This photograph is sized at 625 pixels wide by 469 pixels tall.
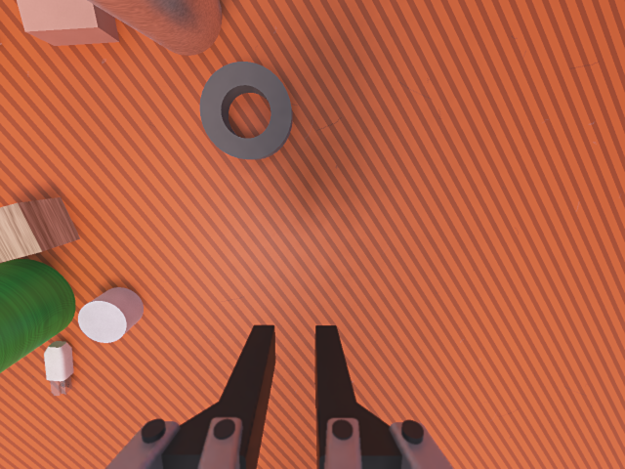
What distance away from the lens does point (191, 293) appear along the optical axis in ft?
0.761

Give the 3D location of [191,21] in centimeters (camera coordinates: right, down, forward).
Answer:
(-6.4, -11.3, 15.2)

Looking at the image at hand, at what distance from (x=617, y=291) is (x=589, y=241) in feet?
0.188

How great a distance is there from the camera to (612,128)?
212 millimetres

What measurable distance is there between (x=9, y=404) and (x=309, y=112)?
14.10 inches

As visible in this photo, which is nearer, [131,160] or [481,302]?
[131,160]

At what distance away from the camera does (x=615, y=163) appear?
219mm

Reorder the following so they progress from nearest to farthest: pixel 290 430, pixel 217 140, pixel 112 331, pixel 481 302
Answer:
pixel 217 140 < pixel 112 331 < pixel 481 302 < pixel 290 430

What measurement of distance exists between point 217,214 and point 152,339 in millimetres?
124

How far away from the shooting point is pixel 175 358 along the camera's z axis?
24.5 centimetres

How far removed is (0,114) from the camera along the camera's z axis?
0.196 meters

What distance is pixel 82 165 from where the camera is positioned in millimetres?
206

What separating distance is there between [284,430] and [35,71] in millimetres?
343

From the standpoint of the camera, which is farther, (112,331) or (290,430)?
(290,430)

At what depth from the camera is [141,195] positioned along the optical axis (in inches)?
8.35

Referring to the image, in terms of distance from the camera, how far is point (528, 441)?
0.281 m

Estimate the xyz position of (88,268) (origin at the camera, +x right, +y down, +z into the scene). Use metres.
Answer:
(-0.177, 0.027, 0.224)
